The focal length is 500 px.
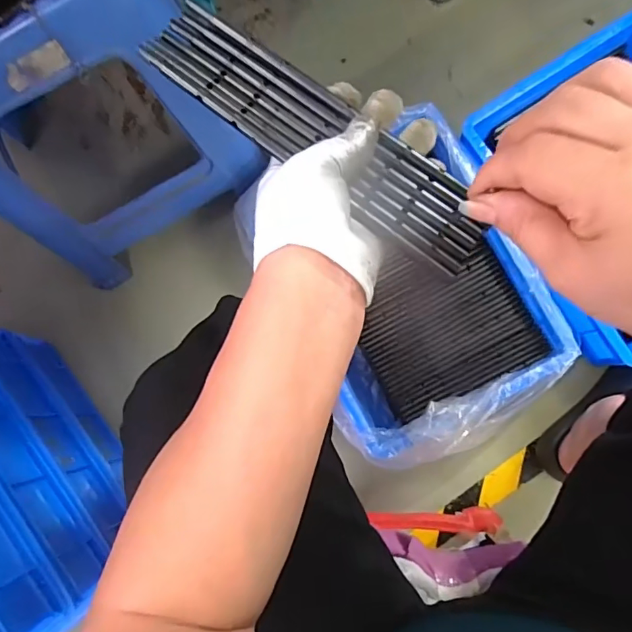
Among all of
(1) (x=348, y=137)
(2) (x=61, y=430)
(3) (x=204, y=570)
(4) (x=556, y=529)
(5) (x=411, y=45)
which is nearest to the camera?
(3) (x=204, y=570)

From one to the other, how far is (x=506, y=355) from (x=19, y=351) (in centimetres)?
68.4

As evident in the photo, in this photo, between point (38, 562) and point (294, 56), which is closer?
point (38, 562)

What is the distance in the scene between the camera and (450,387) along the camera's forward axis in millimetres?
697

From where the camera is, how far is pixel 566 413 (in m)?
0.733

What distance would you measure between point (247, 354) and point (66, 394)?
59.4cm

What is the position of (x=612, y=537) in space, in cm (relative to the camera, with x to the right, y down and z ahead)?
(23.0, 17.4, 37.7)

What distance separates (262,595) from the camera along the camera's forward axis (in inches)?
10.70

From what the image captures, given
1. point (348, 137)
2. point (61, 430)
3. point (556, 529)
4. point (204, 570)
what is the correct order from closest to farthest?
point (204, 570), point (348, 137), point (556, 529), point (61, 430)

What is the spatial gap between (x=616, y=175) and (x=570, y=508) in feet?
1.204

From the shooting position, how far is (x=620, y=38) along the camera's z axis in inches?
29.64

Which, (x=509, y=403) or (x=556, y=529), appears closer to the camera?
(x=556, y=529)

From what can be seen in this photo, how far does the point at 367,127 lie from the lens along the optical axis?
294 millimetres

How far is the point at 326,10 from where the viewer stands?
86.0cm

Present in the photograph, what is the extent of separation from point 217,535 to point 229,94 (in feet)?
0.814

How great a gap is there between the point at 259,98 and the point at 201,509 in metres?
0.237

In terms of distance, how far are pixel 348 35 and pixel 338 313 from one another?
29.73 inches

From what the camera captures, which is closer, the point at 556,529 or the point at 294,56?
the point at 556,529

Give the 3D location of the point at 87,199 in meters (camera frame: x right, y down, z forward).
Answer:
(-0.413, -0.204, 0.914)

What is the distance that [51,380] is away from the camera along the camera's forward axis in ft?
2.363

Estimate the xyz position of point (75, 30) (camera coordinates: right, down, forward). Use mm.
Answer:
(-207, -242, 448)

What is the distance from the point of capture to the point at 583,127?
21.1 centimetres

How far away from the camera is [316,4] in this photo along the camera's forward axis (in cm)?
85.9
